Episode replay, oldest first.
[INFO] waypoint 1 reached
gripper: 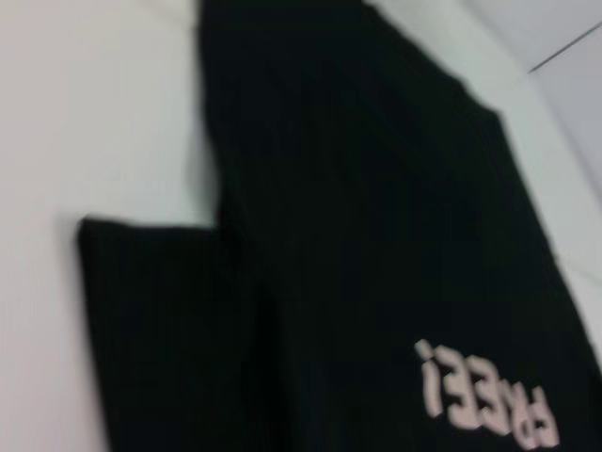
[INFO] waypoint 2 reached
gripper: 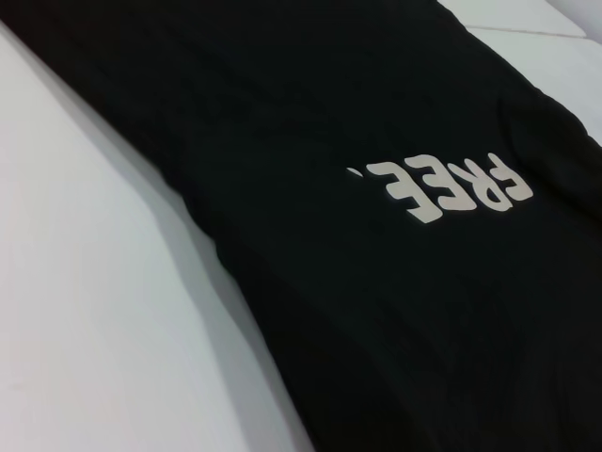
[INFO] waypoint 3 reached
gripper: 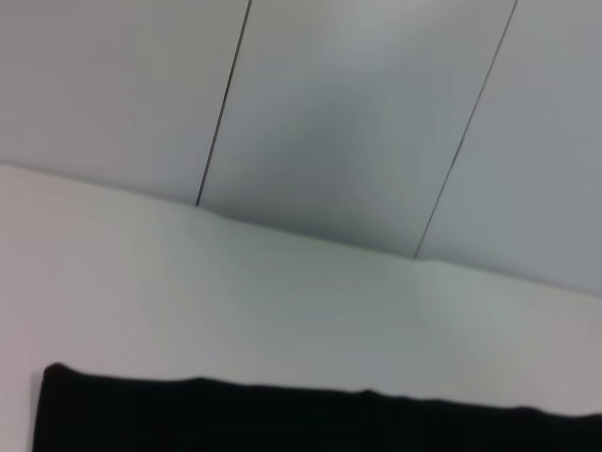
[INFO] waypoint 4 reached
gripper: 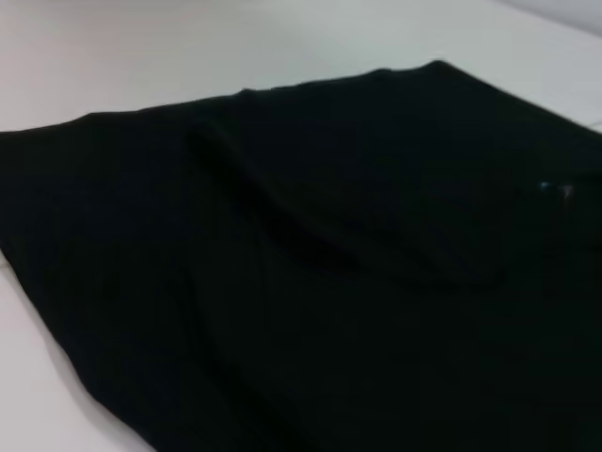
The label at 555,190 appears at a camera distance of 45.5 cm.
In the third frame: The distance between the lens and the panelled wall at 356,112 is 86.8 cm.
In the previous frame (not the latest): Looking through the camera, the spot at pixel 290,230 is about 90.0 cm away.
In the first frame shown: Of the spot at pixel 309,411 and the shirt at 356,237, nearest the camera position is the spot at pixel 309,411.
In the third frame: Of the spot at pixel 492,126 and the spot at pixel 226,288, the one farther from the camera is the spot at pixel 492,126.
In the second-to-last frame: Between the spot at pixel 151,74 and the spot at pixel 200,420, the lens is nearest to the spot at pixel 200,420.
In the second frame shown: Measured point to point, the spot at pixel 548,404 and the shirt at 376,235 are 12.2 cm apart.
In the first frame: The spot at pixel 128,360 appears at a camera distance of 23.8 cm.
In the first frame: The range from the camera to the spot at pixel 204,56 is 37.7 cm.
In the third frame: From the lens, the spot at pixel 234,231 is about 79.1 cm away.
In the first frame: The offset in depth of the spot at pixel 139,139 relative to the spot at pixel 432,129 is -31.3 cm.
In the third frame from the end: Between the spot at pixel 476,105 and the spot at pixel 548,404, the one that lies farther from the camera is the spot at pixel 476,105.
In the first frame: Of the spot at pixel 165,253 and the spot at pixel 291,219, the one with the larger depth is the spot at pixel 291,219.
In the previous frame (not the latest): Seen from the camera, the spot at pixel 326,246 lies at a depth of 85.4 cm.
